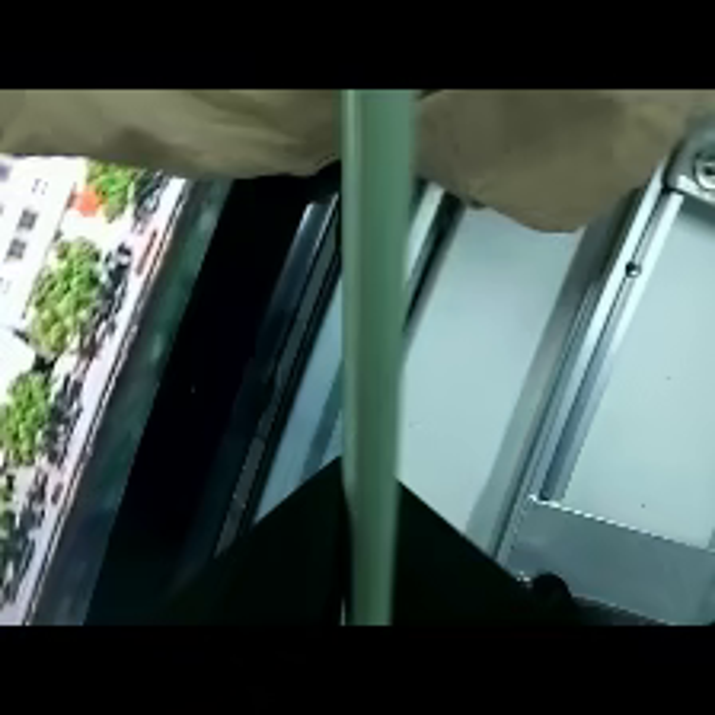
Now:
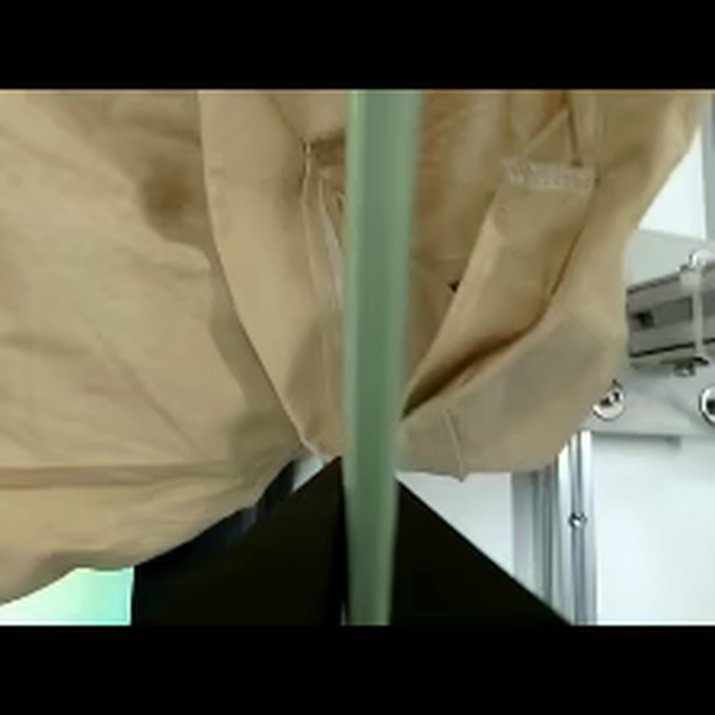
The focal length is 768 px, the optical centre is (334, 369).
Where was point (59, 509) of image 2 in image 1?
[174, 114]
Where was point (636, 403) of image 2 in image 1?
out of view
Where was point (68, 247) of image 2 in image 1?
out of view
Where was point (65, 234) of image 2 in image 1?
out of view
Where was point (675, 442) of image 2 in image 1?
out of view
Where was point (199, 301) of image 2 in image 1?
out of view
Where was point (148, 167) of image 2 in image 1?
out of view
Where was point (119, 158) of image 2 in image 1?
out of view
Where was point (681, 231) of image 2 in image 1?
out of view
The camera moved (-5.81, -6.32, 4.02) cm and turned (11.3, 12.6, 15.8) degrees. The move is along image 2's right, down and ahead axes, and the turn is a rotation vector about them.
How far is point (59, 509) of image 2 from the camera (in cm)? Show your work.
Same point in image 1: (174, 114)
Lens distortion: small
Corrected for the turn = (174, 114) rotated by (-11.3, -12.6, -15.8) degrees = (-49, 337)
Shift in y = 337 - 509 = -172 px
Pixels from centre = 337 - 369 = -32 px
Depth = (focal length * move down - pixels from centre * move ahead) / shift = (768 * (-6.32) - (-32) * 4.02) / (-172) = (-4853.76 - (-128.64)) / (-172) = -4725.12 / (-172) = 27.5 cm
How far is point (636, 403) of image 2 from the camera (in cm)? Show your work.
Same point in image 1: out of view, so can't triangulate
Depth ~ 35.5 cm
